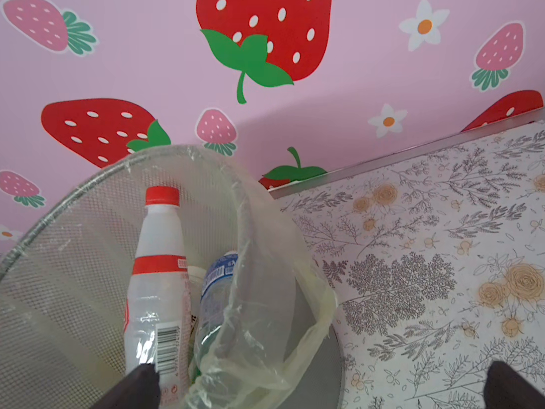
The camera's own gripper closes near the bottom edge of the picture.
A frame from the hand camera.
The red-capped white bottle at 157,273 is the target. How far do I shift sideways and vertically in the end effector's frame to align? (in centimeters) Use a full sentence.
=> The alignment correction needed for the red-capped white bottle at 157,273 in the gripper frame is 15.0 centimeters left and 10.5 centimeters down.
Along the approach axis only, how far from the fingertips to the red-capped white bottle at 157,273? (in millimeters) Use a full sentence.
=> Measured along the approach axis, the fingertips are short of the red-capped white bottle at 157,273 by 176 millimeters.
